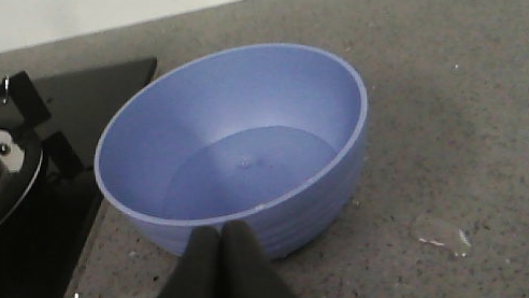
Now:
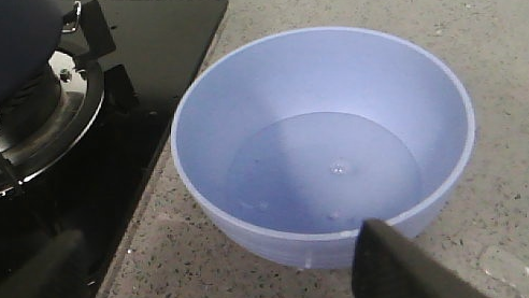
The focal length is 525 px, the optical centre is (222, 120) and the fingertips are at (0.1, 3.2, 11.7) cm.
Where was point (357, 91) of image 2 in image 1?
[272, 103]
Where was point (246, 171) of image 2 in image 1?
[183, 195]
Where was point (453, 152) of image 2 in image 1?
[352, 122]
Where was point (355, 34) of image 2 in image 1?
[258, 50]
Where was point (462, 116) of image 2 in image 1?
[356, 91]
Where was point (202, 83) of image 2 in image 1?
[123, 116]
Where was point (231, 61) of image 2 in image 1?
[150, 93]
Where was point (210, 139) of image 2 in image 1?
[140, 169]
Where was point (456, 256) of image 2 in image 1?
[389, 231]
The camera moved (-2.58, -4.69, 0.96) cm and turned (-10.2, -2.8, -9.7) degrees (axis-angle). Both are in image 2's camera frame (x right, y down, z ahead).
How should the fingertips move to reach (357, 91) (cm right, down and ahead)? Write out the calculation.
Same point in image 1: (272, 103)
Lens distortion: small
With the camera's turn undone = (272, 103) rotated by (10.2, 2.8, 9.7) degrees = (310, 19)
Parallax in y = 19 - 91 = -72 px
Pixels from centre = 19 - 120 = -101 px
Depth = (focal length * move down - pixels from centre * move ahead) / parallax = (525 * (-4.69) - (-101) * 0.96) / (-72) = (-2462.25 - (-96.96)) / (-72) = -2365.29 / (-72) = 32.9 cm
Right of the camera = (x - centre x) * depth / focal length = (357 - 222) * 32.9 / 525 = 8.5 cm
Down from the camera = (y - centre y) * depth / focal length = (91 - 120) * 32.9 / 525 = -1.8 cm
From the fingertips = (right, down, depth) - fingertips = (8.5, -1.8, 32.9) - (0.1, 3.2, 11.7) = (8.4, -5.0, 21.2) cm
Between the fingers? no
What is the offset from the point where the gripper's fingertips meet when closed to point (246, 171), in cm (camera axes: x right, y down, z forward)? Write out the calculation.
Same point in image 1: (183, 195)
Lens distortion: small
With the camera's turn undone = (183, 195) rotated by (10.2, 2.8, 9.7) degrees = (205, 96)
Parallax in y = 96 - 171 = -75 px
Pixels from centre = 96 - 120 = -24 px
Depth = (focal length * move down - pixels from centre * move ahead) / parallax = (525 * (-4.69) - (-24) * 0.96) / (-75) = (-2462.25 - (-23.04)) / (-75) = -2439.21 / (-75) = 32.5 cm
Right of the camera = (x - centre x) * depth / focal length = (246 - 222) * 32.5 / 525 = 1.5 cm
Down from the camera = (y - centre y) * depth / focal length = (171 - 120) * 32.5 / 525 = 3.2 cm
From the fingertips = (right, down, depth) - fingertips = (1.5, 3.2, 32.5) - (0.1, 3.2, 11.7) = (1.4, 0.0, 20.8) cm
Between the fingers? no
